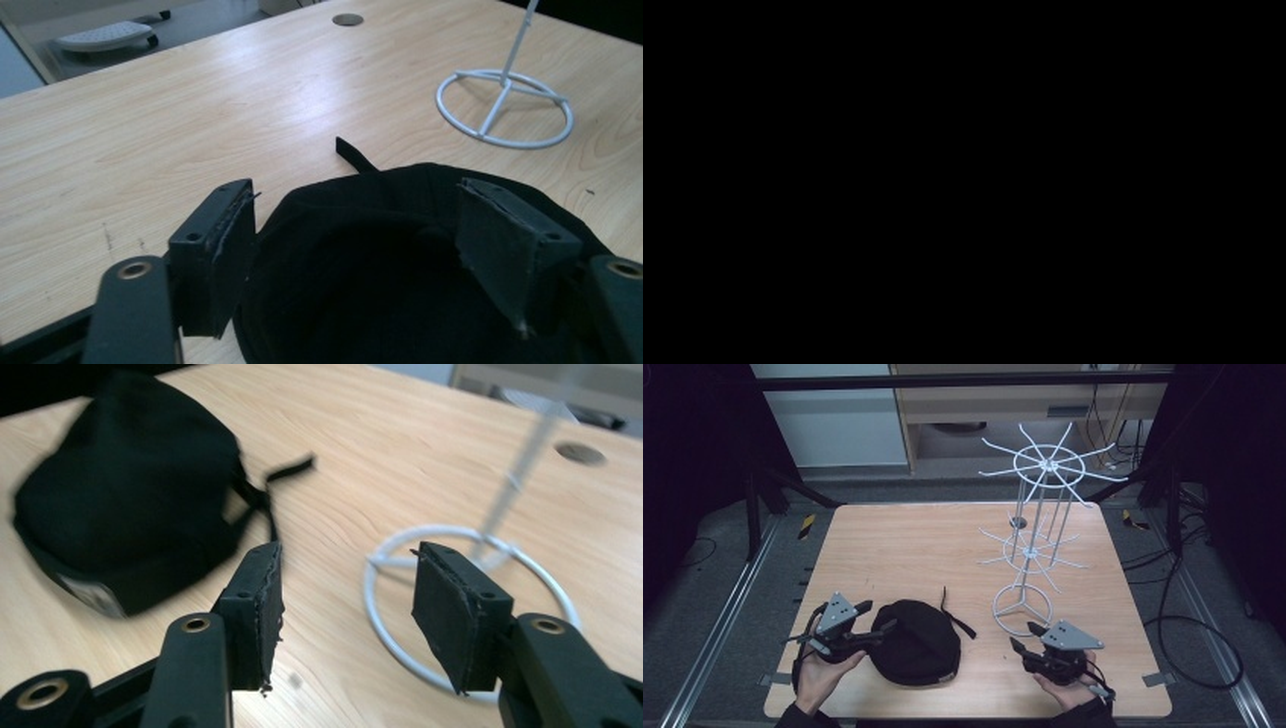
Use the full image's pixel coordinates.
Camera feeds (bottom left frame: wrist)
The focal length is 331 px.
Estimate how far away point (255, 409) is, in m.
0.428
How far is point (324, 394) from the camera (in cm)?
46.7
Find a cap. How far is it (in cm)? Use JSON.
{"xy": [129, 507], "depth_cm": 19.3}
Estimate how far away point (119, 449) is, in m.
0.200
